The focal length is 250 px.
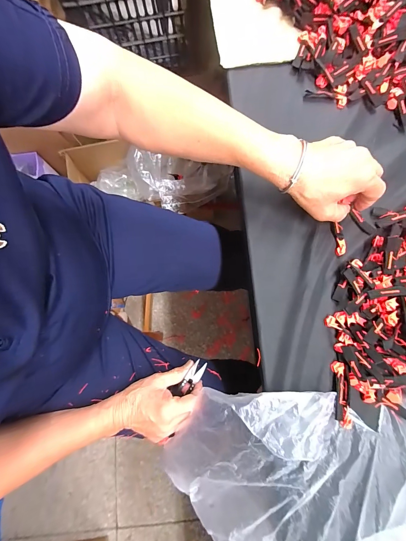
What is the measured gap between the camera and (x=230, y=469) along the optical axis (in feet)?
0.974

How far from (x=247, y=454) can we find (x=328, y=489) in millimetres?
92

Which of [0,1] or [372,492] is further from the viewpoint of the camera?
[372,492]

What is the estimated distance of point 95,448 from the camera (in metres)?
1.000

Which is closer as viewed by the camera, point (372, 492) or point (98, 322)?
point (372, 492)

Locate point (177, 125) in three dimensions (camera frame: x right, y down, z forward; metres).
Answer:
(-0.026, -0.153, 0.266)

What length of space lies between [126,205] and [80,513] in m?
1.206

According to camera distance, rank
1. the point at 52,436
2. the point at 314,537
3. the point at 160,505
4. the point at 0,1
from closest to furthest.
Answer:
the point at 0,1, the point at 314,537, the point at 52,436, the point at 160,505

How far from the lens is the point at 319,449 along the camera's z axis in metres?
0.241

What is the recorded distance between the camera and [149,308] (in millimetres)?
972

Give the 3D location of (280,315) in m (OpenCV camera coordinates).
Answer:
(0.097, 0.056, 0.303)

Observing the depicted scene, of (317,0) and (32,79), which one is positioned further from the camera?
(317,0)

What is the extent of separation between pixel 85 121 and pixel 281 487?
0.443 meters

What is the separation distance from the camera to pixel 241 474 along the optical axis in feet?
0.958

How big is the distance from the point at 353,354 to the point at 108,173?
3.123 ft

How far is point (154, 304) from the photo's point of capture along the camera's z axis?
1.084 metres

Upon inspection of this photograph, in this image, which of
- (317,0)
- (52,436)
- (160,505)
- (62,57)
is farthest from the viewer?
(160,505)

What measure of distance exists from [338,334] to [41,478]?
1.264 m

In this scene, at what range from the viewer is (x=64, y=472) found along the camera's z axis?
987mm

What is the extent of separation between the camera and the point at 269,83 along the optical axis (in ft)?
1.258

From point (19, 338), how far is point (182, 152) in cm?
25.0

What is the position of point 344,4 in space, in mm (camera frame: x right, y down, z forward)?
(211, -394, 365)

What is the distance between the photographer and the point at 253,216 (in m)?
0.339
